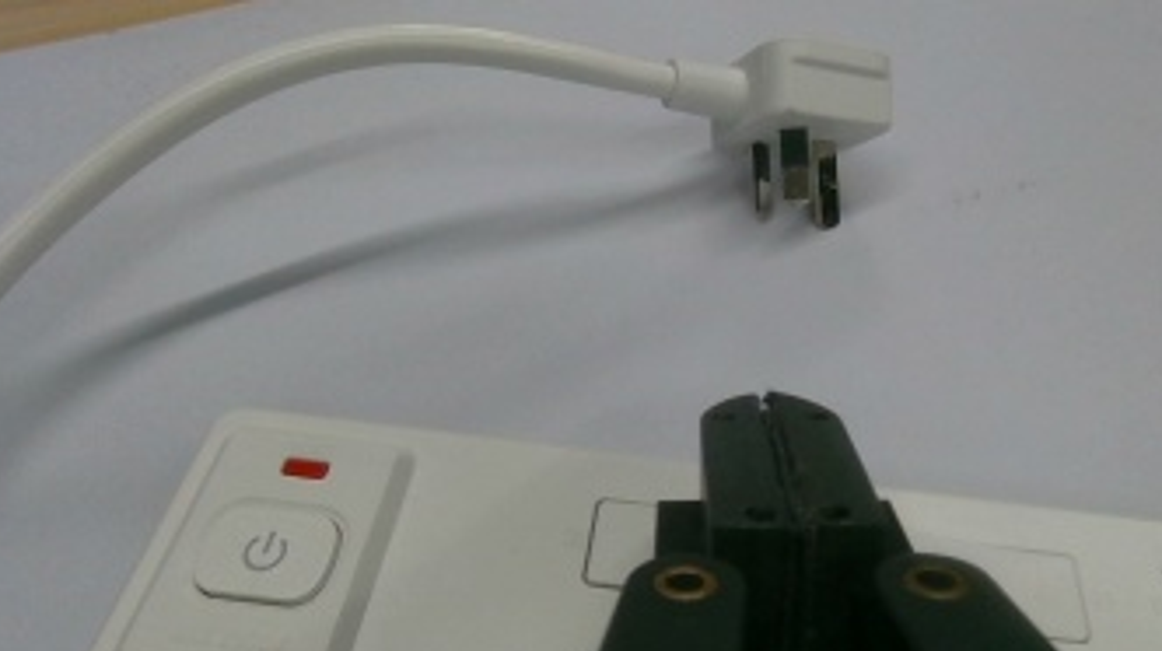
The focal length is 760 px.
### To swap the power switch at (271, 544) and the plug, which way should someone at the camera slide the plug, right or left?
left

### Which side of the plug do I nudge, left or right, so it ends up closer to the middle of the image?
right

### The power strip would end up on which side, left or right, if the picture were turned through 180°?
right

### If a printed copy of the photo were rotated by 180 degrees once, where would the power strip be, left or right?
right

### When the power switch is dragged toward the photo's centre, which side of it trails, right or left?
left

